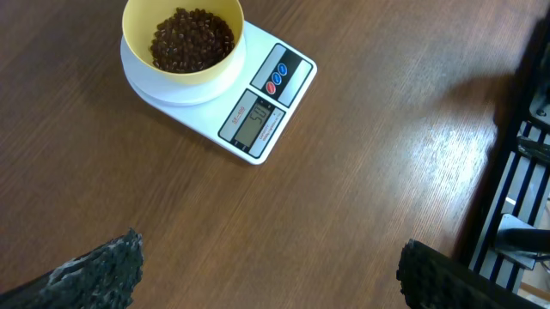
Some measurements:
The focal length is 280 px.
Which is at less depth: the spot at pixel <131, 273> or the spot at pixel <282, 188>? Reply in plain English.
Should be the spot at pixel <131, 273>.
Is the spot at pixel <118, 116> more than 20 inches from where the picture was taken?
no
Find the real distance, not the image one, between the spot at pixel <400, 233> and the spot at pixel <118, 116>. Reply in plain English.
About 14.6 inches, straight-line.
